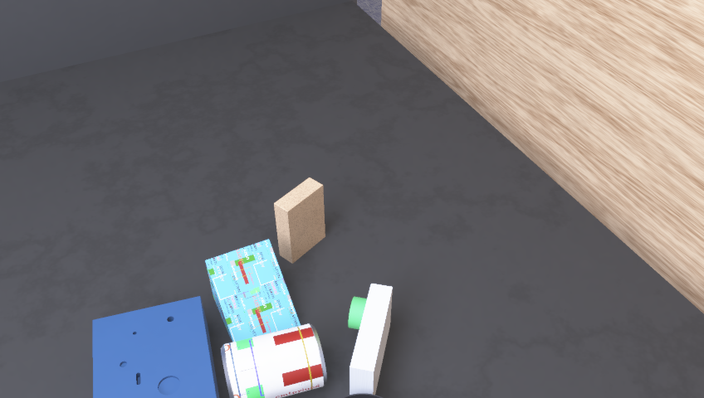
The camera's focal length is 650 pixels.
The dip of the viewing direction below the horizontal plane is 43°.
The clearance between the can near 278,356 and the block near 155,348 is 0.013 m.
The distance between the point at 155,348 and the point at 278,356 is 0.146 m.
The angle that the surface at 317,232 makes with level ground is 90°.
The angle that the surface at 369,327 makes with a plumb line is 90°.
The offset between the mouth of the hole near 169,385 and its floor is 0.003 m.
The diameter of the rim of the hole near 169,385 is 0.024 m.
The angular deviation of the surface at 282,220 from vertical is 0°.
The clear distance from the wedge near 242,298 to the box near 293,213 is 0.034 m.
